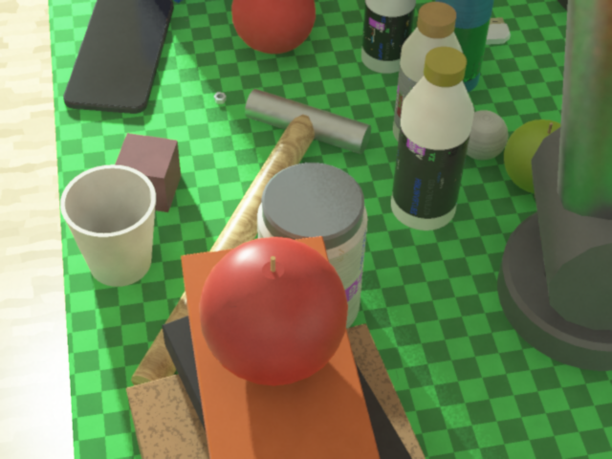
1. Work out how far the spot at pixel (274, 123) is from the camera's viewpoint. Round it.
38 inches
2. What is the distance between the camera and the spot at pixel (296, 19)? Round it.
39 inches
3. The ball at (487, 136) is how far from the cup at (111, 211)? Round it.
13 inches
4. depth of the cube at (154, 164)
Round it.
35 inches
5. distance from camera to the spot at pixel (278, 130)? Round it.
38 inches
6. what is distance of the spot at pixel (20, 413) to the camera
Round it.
71 inches
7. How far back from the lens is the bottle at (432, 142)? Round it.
32 inches
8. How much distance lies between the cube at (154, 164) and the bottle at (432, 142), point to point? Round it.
9 inches
